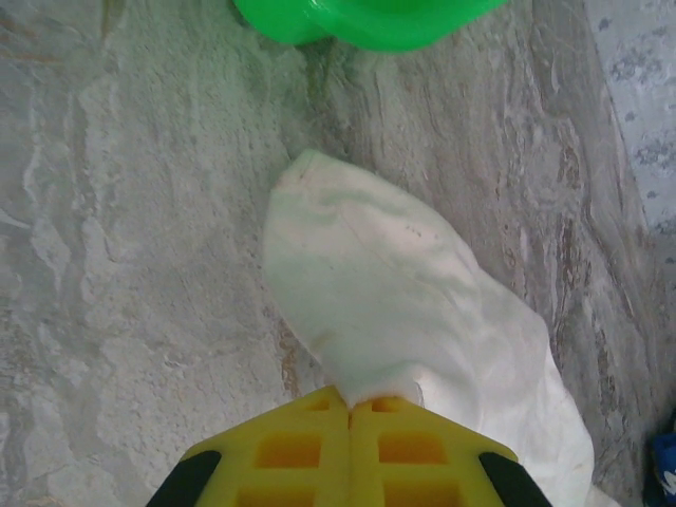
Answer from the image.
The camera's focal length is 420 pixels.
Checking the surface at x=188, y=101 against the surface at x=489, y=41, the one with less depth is the surface at x=188, y=101.
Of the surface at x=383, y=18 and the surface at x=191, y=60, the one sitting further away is the surface at x=191, y=60.
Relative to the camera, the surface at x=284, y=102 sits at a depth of 25.1 cm.
